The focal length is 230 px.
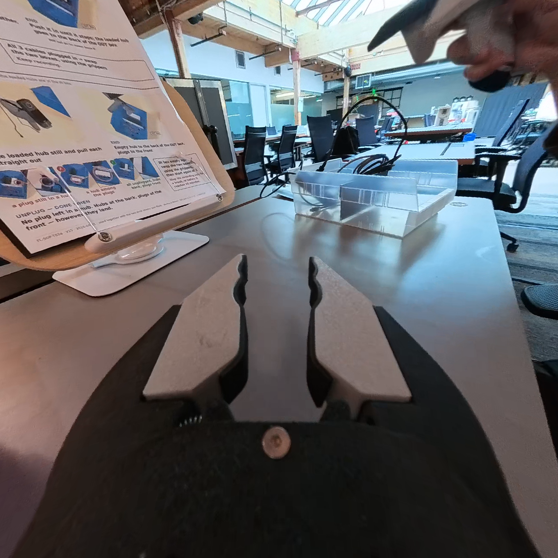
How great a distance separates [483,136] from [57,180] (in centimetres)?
617.9

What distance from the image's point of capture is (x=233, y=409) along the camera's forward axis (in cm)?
18.1

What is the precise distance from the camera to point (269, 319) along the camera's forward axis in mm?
265

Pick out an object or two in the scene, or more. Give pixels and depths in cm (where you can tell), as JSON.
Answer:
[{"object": "grey table", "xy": [392, 286], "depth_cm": 29.9}, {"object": "clear plastic bin", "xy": [377, 196]}, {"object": "wooden stand", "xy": [205, 150], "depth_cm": 42.7}]

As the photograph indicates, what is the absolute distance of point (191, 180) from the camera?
1.263 ft

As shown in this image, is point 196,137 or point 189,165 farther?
point 196,137

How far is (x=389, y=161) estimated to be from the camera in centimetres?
52.8

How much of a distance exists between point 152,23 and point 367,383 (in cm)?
745.3

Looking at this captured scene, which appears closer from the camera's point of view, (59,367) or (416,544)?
(416,544)

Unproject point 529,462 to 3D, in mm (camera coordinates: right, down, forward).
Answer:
(150, 110, 140)

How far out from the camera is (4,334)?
0.901 feet

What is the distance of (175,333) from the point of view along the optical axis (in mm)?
81

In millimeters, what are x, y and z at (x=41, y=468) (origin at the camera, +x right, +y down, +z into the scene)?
(-158, 126, 156)

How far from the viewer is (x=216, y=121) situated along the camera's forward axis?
0.92m

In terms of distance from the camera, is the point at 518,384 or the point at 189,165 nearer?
the point at 518,384

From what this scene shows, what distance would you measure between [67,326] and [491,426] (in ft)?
1.36

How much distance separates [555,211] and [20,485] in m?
4.00

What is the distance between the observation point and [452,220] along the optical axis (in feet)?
1.56
